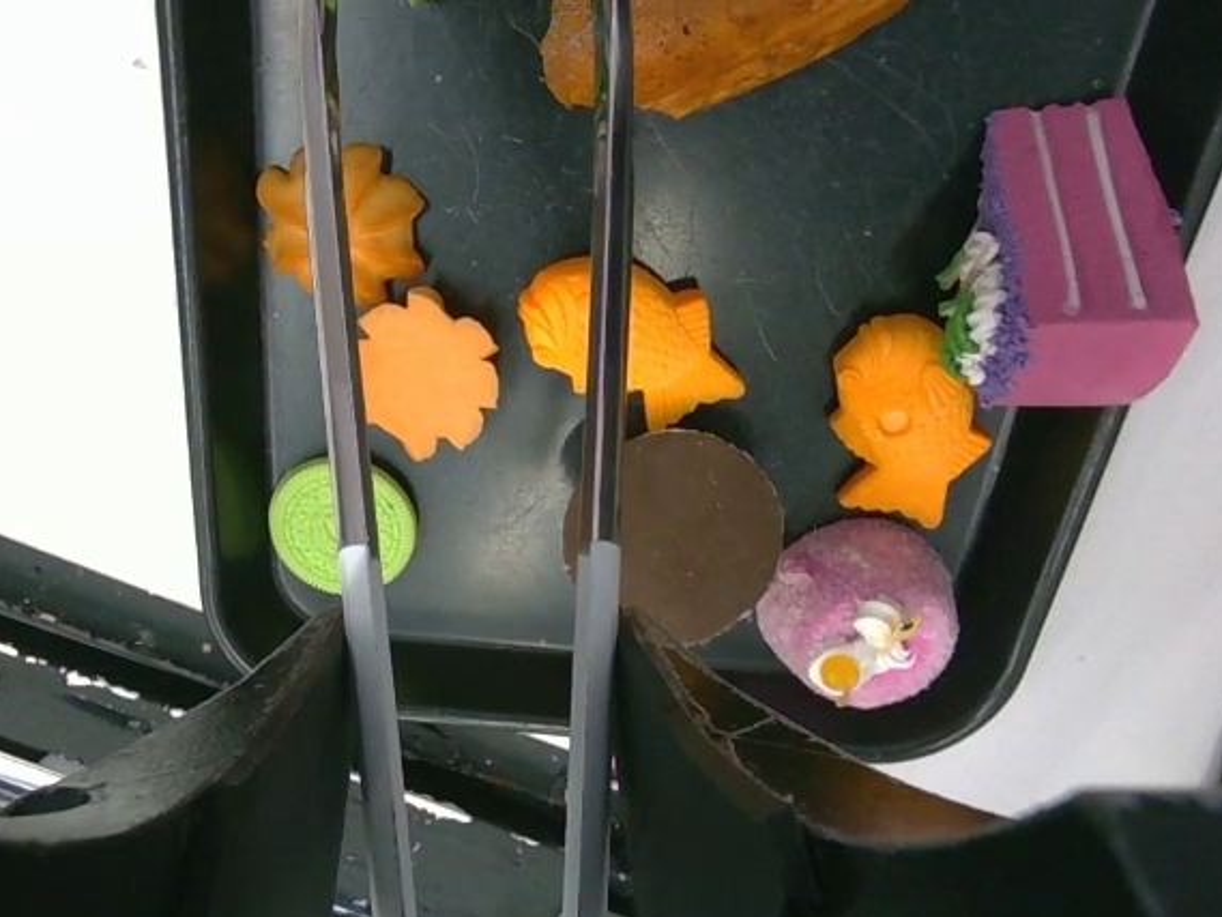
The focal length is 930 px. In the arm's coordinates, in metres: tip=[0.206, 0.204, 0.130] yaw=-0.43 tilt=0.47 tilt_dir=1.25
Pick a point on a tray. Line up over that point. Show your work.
Tray: at (808, 183)
Where the gripper would land: (511, 396)
Error right in the image: about 0.075 m
Error up in the image: about 0.057 m
Image right, in the arm's axes = (cos(yaw), sin(yaw)) = (cos(-0.43), sin(-0.43)) = (0.909, -0.417)
Image up, in the arm's axes = (-sin(yaw), cos(yaw)) = (0.417, 0.909)
Move = error right * image right + error up * image up = 0.075 * (0.909, -0.417) + 0.057 * (0.417, 0.909) = (0.092, 0.021) m
Target = tip + move = (0.206, 0.204) + (0.092, 0.021) = (0.298, 0.225) m
Distance to move = sqrt(0.092^2 + 0.021^2) = 0.094 m
Lined up already (within 0.02 m)? 0.094 >= 0.02, so no
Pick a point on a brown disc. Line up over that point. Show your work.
Brown disc: at (701, 505)
Where the gripper would land: (511, 396)
Error right in the image: about 0.051 m
Error up in the image: about -0.021 m
Image right, in the arm's axes = (cos(yaw), sin(yaw)) = (cos(-0.43), sin(-0.43)) = (0.909, -0.417)
Image up, in the arm's axes = (-sin(yaw), cos(yaw)) = (0.417, 0.909)
Move = error right * image right + error up * image up = 0.051 * (0.909, -0.417) + (-0.021) * (0.417, 0.909) = (0.038, -0.040) m
Target = tip + move = (0.206, 0.204) + (0.038, -0.040) = (0.244, 0.164) m
Distance to move = sqrt(0.038^2 + (-0.040)^2) = 0.055 m
Lined up already (within 0.02 m)? 0.055 >= 0.02, so no
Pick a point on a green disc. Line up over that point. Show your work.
Green disc: at (303, 505)
Where the gripper would land: (511, 396)
Error right in the image: about -0.061 m
Error up in the image: about -0.032 m
Image right, in the arm's axes = (cos(yaw), sin(yaw)) = (cos(-0.43), sin(-0.43)) = (0.909, -0.417)
Image up, in the arm's axes = (-sin(yaw), cos(yaw)) = (0.417, 0.909)
Move = error right * image right + error up * image up = -0.061 * (0.909, -0.417) + (-0.032) * (0.417, 0.909) = (-0.069, -0.004) m
Target = tip + move = (0.206, 0.204) + (-0.069, -0.004) = (0.137, 0.200) m
Distance to move = sqrt((-0.069)^2 + (-0.004)^2) = 0.069 m
Lined up already (within 0.02 m)? 0.069 >= 0.02, so no
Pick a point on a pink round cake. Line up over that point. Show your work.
Pink round cake: at (853, 610)
Where the gripper would land: (511, 396)
Error right in the image: about 0.095 m
Error up in the image: about -0.051 m
Image right, in the arm's axes = (cos(yaw), sin(yaw)) = (cos(-0.43), sin(-0.43)) = (0.909, -0.417)
Image up, in the arm's axes = (-sin(yaw), cos(yaw)) = (0.417, 0.909)
Move = error right * image right + error up * image up = 0.095 * (0.909, -0.417) + (-0.051) * (0.417, 0.909) = (0.065, -0.086) m
Target = tip + move = (0.206, 0.204) + (0.065, -0.086) = (0.271, 0.118) m
Distance to move = sqrt(0.065^2 + (-0.086)^2) = 0.108 m
Lined up already (within 0.02 m)? 0.108 >= 0.02, so no
